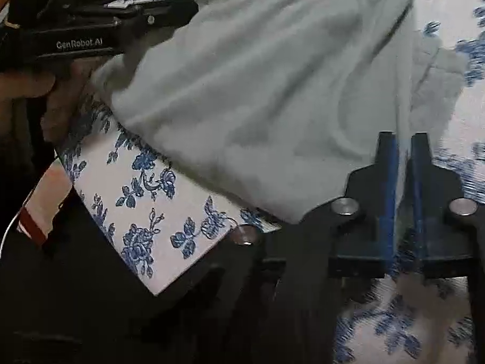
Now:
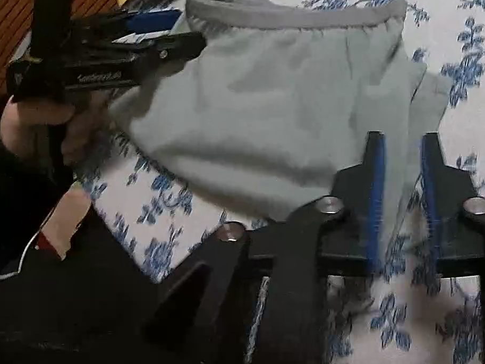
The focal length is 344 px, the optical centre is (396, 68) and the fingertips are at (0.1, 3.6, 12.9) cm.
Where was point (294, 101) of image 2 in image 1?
[292, 71]
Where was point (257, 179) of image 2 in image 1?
[245, 158]
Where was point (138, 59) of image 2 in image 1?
[123, 24]
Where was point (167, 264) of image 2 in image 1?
[147, 254]
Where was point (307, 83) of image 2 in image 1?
[308, 50]
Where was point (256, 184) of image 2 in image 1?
[243, 164]
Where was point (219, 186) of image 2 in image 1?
[203, 167]
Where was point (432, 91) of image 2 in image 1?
[447, 69]
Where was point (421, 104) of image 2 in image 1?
[435, 82]
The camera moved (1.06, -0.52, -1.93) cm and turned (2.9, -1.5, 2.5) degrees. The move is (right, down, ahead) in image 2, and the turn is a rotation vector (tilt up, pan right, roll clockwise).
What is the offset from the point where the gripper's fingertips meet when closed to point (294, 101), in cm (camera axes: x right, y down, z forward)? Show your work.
In image 1: (292, 71)
Lens distortion: small
With the camera's turn undone = (292, 71) rotated by (-2.9, 1.5, -2.5) degrees = (302, 93)
Parallax in x = 302 - 294 = 8 px, too small to triangulate
Estimated depth: about 18.9 cm
Right of the camera: about -5.8 cm
Down from the camera: about 1.9 cm
Offset = (right, down, depth) - fingertips = (-5.8, 1.9, 18.9) - (0.1, 3.6, 12.9) = (-5.9, -1.7, 6.0) cm
Between the fingers? no
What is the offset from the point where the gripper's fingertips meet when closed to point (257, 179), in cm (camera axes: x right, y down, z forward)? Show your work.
In image 1: (245, 158)
Lens distortion: too large to triangulate
Estimated depth: about 15.9 cm
Right of the camera: about -7.2 cm
Down from the camera: about 5.7 cm
Offset = (right, down, depth) - fingertips = (-7.2, 5.7, 15.9) - (0.1, 3.6, 12.9) = (-7.3, 2.1, 3.0) cm
Between the fingers? no
